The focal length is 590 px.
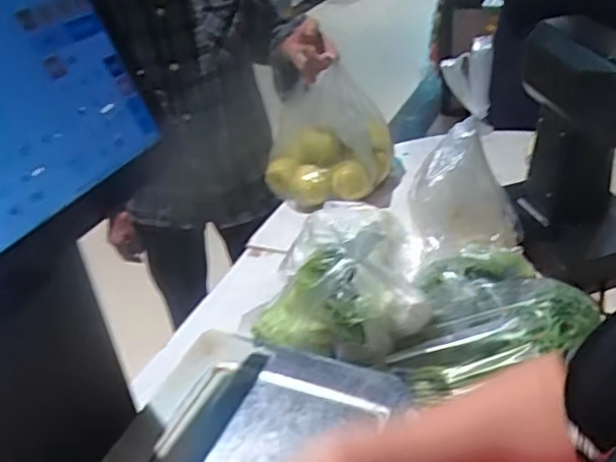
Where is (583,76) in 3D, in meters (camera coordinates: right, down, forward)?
(0.395, -0.221, 0.828)

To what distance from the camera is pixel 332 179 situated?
1.13 m

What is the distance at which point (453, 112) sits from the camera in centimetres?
267.3

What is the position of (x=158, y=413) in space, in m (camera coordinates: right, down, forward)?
(-0.156, 0.192, 0.629)

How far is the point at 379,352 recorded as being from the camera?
29.32 inches

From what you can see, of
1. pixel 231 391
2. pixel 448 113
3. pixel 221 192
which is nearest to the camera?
pixel 231 391

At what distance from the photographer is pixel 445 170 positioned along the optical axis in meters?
0.88

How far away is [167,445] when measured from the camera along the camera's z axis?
0.59 meters

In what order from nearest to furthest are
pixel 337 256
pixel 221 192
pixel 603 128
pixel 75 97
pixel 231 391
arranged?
pixel 75 97 → pixel 231 391 → pixel 337 256 → pixel 603 128 → pixel 221 192

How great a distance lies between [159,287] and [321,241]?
0.81 metres

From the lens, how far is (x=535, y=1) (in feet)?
3.57

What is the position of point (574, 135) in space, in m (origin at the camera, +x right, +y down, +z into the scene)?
(0.402, -0.144, 0.872)

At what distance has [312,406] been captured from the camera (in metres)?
0.61

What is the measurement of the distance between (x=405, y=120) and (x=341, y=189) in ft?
5.21

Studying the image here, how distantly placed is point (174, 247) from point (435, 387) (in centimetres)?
86.2

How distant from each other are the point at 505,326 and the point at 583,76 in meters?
0.39

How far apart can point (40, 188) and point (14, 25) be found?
122 mm

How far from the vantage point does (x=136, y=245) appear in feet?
4.62

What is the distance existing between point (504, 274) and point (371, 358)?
0.783 ft

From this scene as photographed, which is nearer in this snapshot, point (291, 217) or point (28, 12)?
point (28, 12)

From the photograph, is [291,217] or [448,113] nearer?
[291,217]

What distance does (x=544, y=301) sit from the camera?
715 mm

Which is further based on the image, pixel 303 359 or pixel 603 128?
pixel 603 128
